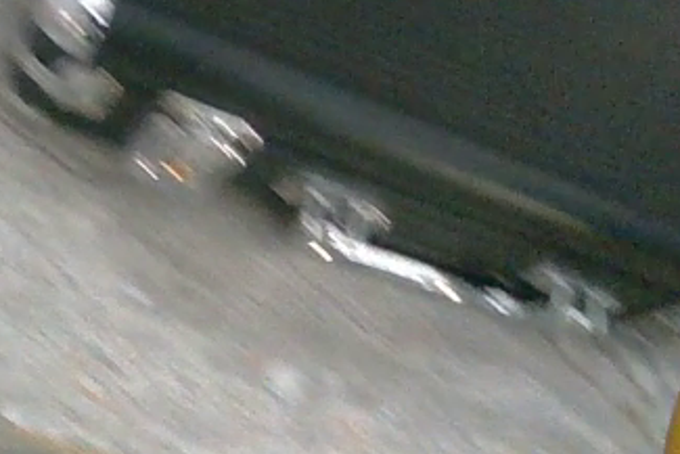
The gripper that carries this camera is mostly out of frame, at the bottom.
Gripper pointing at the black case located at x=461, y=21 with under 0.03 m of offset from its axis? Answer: no
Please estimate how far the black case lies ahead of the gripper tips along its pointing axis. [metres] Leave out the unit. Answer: 0.173
